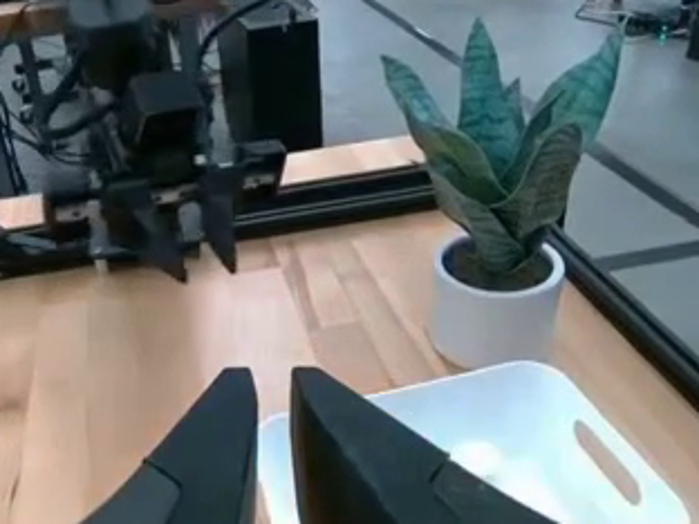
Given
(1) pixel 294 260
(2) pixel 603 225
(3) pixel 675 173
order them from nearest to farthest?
(1) pixel 294 260 < (2) pixel 603 225 < (3) pixel 675 173

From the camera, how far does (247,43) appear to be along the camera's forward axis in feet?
7.91

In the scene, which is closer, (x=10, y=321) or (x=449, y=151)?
(x=449, y=151)

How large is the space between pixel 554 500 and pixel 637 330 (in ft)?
0.64

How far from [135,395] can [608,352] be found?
1.209ft

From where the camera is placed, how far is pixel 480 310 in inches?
21.92

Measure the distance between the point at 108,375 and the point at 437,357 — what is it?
266mm

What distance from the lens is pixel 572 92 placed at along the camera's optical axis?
52.3 centimetres

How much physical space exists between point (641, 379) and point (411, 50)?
135.52 inches

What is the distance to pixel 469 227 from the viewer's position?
53.7 cm

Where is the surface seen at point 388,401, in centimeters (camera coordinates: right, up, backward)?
(2.1, -8.4, -44.8)

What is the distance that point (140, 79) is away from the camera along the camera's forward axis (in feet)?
1.59

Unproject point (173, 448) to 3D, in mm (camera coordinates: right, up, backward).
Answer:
(-19, -20, -76)

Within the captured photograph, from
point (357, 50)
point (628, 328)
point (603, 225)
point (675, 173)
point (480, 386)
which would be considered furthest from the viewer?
point (357, 50)

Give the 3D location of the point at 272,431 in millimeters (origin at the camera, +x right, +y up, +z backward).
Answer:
(-46, -99, -423)

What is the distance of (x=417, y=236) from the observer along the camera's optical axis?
2.474 ft

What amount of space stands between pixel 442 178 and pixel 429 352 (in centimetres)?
15.9

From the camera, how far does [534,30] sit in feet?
13.12

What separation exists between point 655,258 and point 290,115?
1232 mm

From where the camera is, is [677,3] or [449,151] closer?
[449,151]

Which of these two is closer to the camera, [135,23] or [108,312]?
[135,23]

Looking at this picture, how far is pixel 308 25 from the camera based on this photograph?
2.46 m

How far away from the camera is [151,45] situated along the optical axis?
20.25 inches
